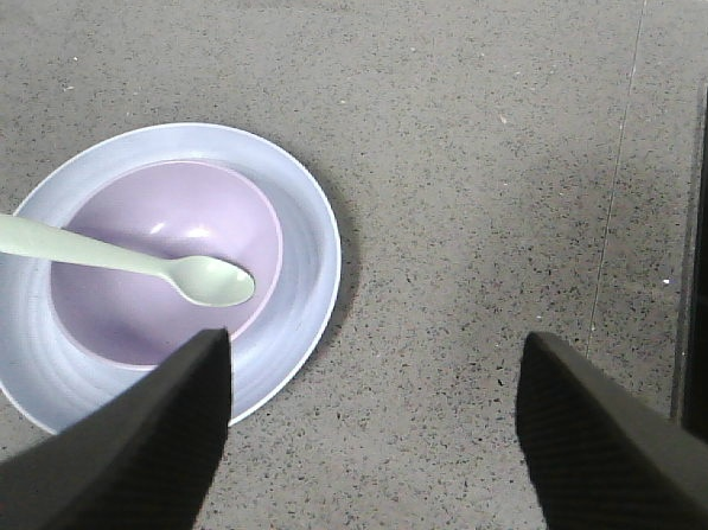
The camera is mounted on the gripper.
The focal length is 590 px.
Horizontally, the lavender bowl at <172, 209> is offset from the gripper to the left.
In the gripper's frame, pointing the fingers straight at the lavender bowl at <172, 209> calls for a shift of 14 cm to the left and 6 cm down.
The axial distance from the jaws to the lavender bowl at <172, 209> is 28 cm.
